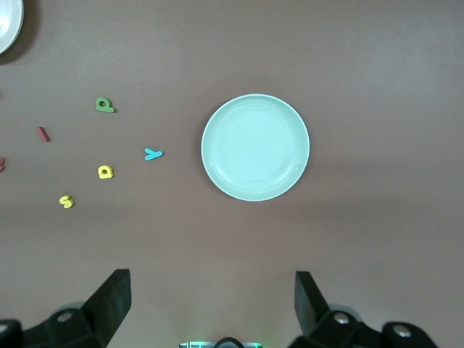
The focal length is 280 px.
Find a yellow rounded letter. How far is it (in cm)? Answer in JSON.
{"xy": [105, 172], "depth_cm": 54.9}
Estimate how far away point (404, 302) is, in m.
0.62
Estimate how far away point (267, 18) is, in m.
0.48
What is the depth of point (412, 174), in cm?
55.0
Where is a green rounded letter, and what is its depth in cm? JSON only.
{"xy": [105, 105], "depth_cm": 51.4}
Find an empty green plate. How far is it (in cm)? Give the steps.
Location: (254, 147)
Edge pixels: (201, 147), (309, 147)
Apparent size = 309 - 201 = 108 px
Real size ≈ 19.9 cm
Distance from the camera = focal length × real size / apparent size = 280 × 19.9 / 108 = 51.6 cm
